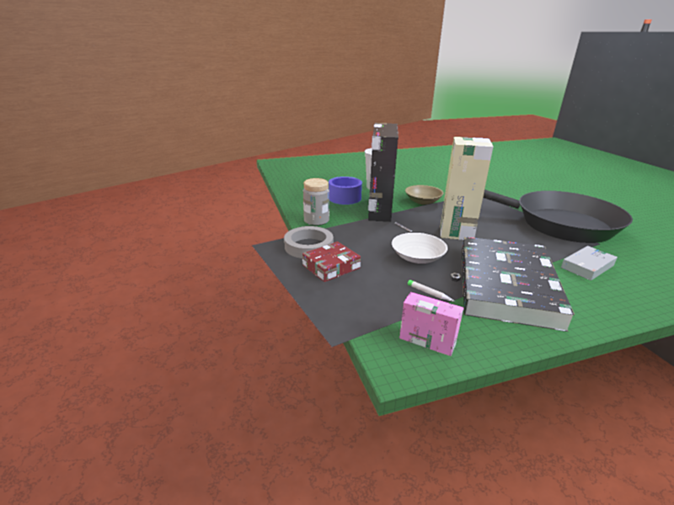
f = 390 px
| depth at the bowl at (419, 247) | 0.84 metres. |
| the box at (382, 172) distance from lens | 0.91 metres. |
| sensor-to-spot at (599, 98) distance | 1.57 metres. |
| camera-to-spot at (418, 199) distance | 1.04 metres. |
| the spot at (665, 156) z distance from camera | 1.37 metres. |
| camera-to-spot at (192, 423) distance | 1.22 metres. |
